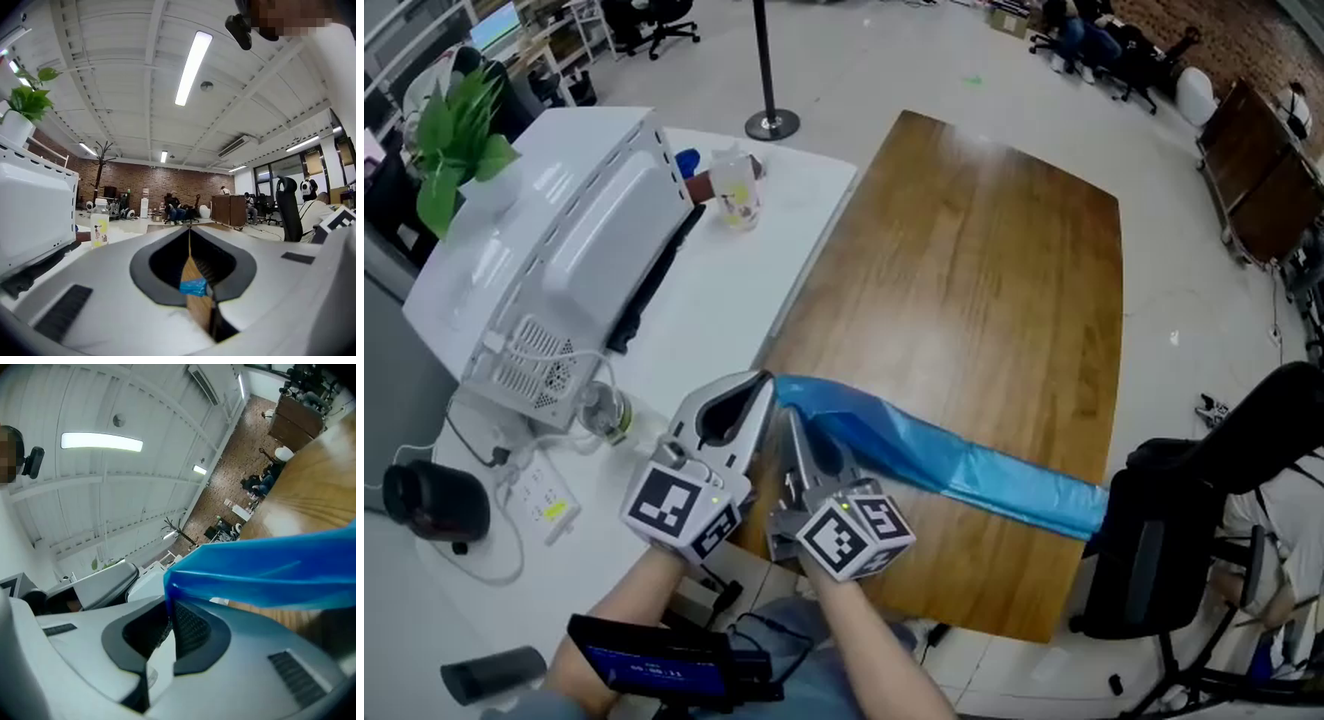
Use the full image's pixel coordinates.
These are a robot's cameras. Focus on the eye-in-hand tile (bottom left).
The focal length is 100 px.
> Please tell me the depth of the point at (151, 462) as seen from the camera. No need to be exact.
199 cm.
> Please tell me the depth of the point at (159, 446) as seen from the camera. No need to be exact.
182 cm.
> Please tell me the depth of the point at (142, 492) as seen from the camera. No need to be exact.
242 cm.
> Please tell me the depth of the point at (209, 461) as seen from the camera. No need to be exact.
374 cm.
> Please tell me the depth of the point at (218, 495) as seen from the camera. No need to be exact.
417 cm.
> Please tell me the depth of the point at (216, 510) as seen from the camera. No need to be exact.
444 cm.
